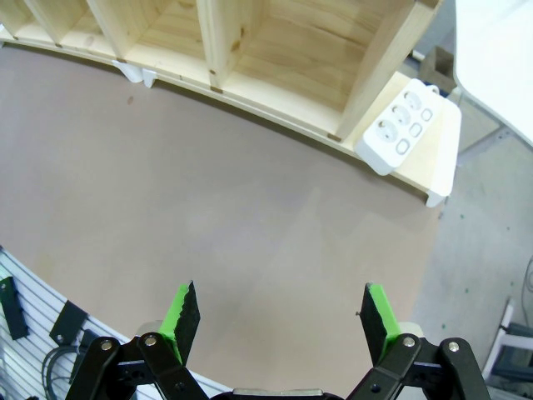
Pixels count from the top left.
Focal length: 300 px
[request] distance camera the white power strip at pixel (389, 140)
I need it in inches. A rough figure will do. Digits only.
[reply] 16
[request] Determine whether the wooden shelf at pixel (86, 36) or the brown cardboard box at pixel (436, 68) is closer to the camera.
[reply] wooden shelf
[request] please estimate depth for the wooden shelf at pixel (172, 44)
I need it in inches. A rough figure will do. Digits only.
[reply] 17
